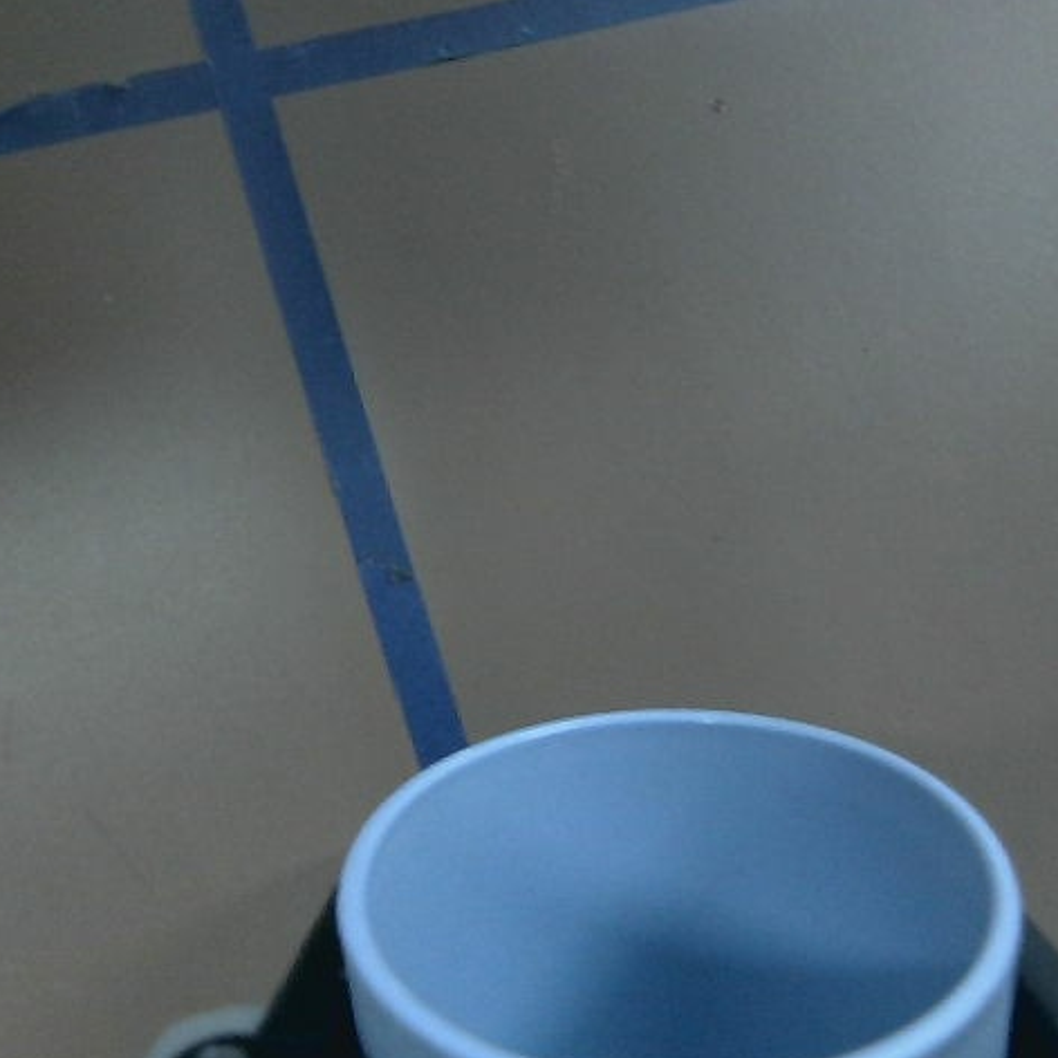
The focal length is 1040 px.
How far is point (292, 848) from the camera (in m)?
0.19
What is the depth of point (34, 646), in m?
0.19
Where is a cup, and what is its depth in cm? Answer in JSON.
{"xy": [651, 891], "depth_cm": 20.7}
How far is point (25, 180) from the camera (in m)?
0.20
